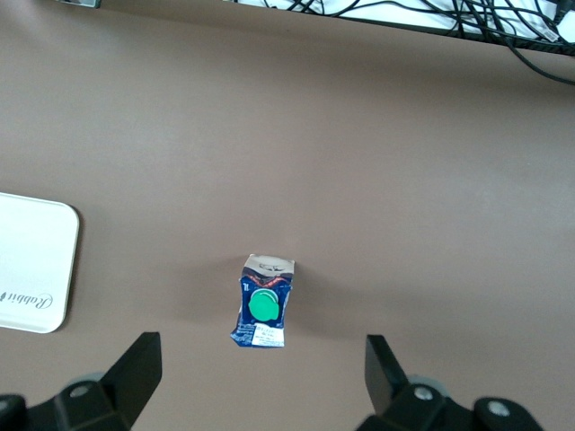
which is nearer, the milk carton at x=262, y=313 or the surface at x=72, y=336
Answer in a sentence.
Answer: Measured from the camera, the closer of the milk carton at x=262, y=313 and the surface at x=72, y=336 is the milk carton at x=262, y=313.
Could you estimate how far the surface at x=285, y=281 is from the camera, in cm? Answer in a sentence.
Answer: In this image, the depth of the surface at x=285, y=281 is roughly 42.8 centimetres.
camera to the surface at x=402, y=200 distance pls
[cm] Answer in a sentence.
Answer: From the viewpoint of this photo, the surface at x=402, y=200 is 57.8 centimetres away.
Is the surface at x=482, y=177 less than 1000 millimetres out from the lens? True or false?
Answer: true
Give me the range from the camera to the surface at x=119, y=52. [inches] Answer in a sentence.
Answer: From where the picture was taken, the surface at x=119, y=52 is about 22.4 inches away.
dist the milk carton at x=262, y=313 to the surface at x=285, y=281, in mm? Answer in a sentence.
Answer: Going straight from the milk carton at x=262, y=313 to the surface at x=285, y=281 covers 52 millimetres.
